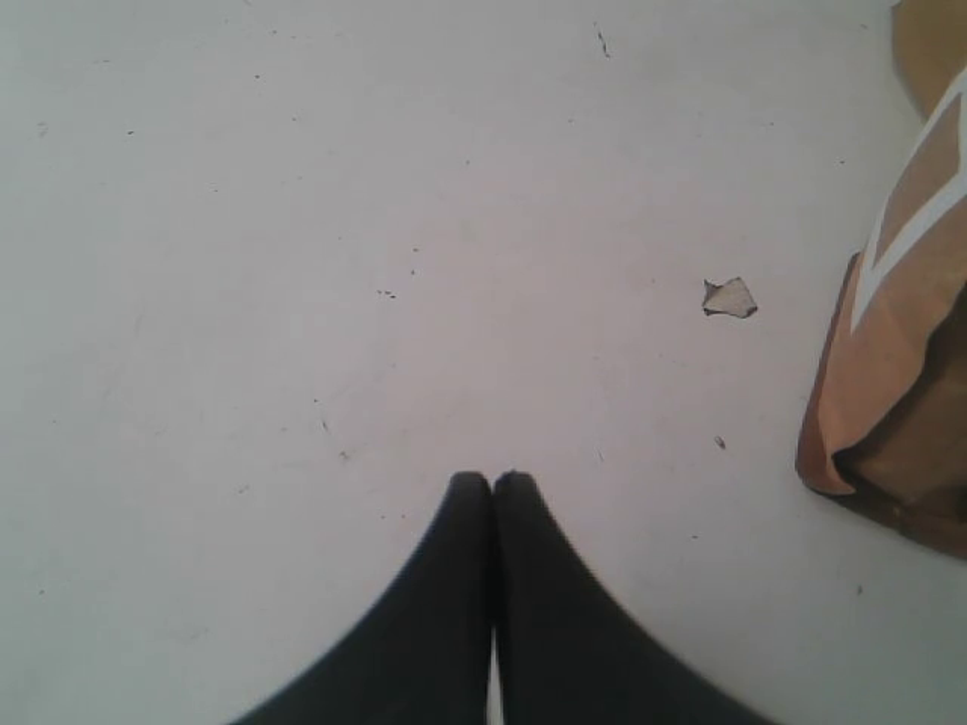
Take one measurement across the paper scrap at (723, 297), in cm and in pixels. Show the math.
Real span: about 1.7 cm
Endpoints: (704, 297), (751, 297)
Apparent span = 751 - 704 = 47 px
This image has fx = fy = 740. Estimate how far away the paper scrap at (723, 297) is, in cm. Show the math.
Distance = focal length * real span / apparent span = 740 * 1.7 / 47 = 26.8 cm
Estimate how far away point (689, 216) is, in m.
0.31
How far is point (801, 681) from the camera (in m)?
0.19
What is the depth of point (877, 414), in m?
0.18
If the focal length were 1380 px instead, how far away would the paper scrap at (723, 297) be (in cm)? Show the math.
Distance = focal length * real span / apparent span = 1380 * 1.7 / 47 = 49.9 cm
